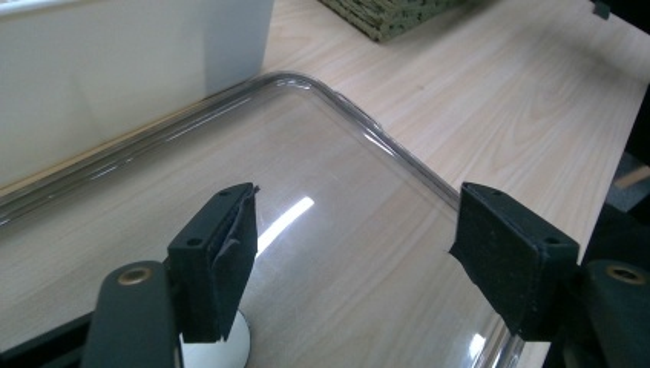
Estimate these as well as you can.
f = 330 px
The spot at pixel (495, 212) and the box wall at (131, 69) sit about 0.150m from each other.
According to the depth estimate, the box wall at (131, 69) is 0.142m from the camera.
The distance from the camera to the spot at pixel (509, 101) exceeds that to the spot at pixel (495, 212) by 0.192m.
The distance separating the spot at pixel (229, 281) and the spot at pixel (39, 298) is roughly 0.100m.
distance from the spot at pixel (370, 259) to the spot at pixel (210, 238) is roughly 0.110m
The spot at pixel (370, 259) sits 0.165m from the camera.
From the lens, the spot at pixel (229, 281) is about 0.077m away.
